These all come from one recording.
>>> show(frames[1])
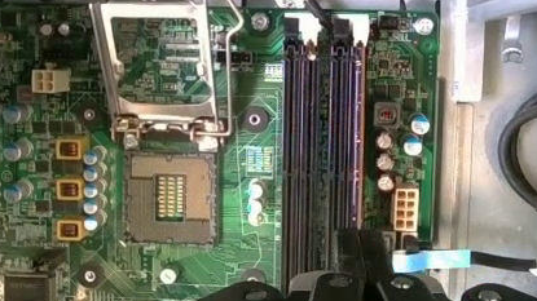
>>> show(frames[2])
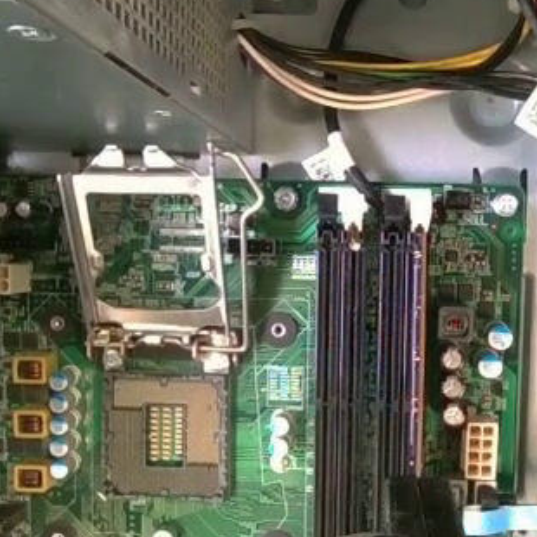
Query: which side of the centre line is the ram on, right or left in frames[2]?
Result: right
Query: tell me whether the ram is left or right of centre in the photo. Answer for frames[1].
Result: right
